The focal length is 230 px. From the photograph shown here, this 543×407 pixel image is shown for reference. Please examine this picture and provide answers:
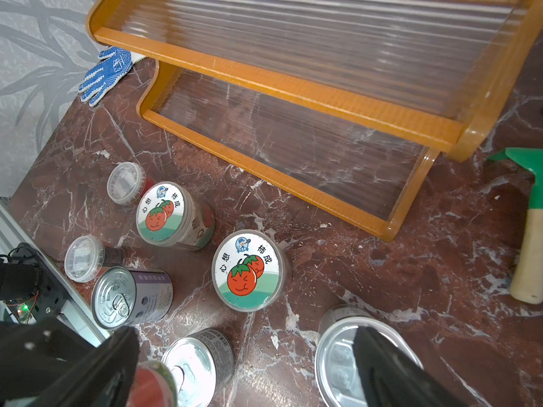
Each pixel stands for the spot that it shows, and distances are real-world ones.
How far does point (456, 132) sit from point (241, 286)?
22.0 cm

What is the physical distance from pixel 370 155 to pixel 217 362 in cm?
32.6

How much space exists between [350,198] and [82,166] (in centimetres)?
56.5

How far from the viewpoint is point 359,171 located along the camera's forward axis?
0.344 meters

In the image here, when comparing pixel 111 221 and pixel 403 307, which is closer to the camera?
pixel 403 307

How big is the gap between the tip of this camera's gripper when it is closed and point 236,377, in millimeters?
271

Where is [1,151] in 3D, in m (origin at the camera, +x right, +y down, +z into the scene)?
(-0.694, -0.126, 0.506)

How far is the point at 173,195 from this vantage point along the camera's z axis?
29.8 cm

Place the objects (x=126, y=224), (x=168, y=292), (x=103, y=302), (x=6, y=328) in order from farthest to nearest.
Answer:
(x=126, y=224) → (x=168, y=292) → (x=103, y=302) → (x=6, y=328)

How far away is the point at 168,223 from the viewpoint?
0.288 meters

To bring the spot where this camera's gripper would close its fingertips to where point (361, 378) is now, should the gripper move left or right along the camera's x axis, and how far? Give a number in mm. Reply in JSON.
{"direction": "right", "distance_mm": 46}

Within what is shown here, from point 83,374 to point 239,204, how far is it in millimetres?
314

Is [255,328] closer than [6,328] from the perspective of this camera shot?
No

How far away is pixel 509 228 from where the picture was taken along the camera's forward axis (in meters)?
0.293

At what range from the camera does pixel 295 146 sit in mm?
377

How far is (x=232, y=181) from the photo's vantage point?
15.14 inches

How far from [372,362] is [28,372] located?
0.173 meters

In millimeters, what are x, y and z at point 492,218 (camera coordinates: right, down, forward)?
(254, 17, 299)

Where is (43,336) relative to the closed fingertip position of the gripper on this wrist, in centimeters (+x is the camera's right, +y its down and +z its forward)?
(-14.1, 3.2, 4.0)

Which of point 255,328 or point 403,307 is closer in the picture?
point 403,307

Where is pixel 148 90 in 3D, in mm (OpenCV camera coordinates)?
(-250, -213, 435)

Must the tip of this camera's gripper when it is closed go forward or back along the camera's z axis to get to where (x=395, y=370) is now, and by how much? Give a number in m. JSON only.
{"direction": "back", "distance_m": 0.019}

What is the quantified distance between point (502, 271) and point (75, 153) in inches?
30.42

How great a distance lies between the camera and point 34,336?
128 millimetres

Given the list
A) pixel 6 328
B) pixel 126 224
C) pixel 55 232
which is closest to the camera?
pixel 6 328

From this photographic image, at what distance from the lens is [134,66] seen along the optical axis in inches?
20.72

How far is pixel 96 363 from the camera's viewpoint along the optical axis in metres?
0.064
